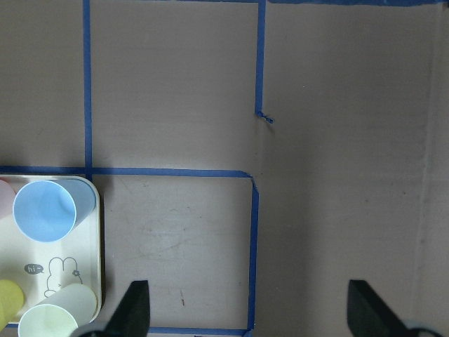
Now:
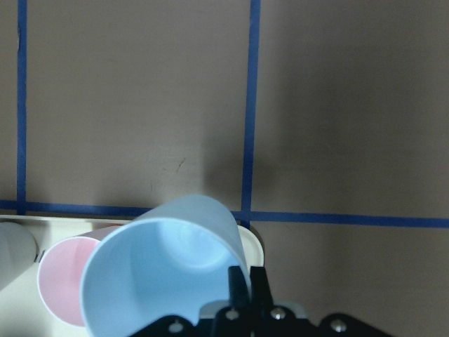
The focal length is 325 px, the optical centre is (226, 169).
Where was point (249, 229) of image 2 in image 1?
[91, 180]
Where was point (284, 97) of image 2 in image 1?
[111, 84]
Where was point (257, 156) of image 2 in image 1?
[94, 127]
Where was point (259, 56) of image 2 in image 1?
[92, 55]
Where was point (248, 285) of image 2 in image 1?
on the gripper
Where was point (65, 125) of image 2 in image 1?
out of view
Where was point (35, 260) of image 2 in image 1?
out of view
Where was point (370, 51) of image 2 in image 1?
[170, 51]
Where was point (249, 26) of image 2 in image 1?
[83, 33]
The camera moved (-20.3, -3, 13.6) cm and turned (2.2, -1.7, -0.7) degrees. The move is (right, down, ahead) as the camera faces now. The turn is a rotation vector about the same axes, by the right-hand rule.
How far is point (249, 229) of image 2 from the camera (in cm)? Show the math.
Match in image 1: (91, 180)
Lens distortion: small
Without the rotation = (91, 180) rotated by (-2.2, 1.7, 0.7) degrees = (102, 191)
Shift in x = 102 − 249 = -147 px
Pixels from centre = 102 − 226 = -124 px
Depth = (focal length × move right − pixels from centre × move ahead) / shift = (325 × (-20.3) − (-124) × 13.6) / (-147) = (-6597.5 − (-1686.4)) / (-147) = -4911.1 / (-147) = 33.4 cm
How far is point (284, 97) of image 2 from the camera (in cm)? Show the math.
Match in image 1: (111, 84)
Lens distortion: small
Without the rotation = (111, 84) rotated by (-2.2, 1.7, 0.7) degrees = (124, 97)
Shift in x = 124 − 284 = -160 px
Pixels from centre = 124 − 226 = -102 px
Depth = (focal length × move right − pixels from centre × move ahead) / shift = (325 × (-20.3) − (-102) × 13.6) / (-160) = (-6597.5 − (-1387.2)) / (-160) = -5210.3 / (-160) = 32.6 cm
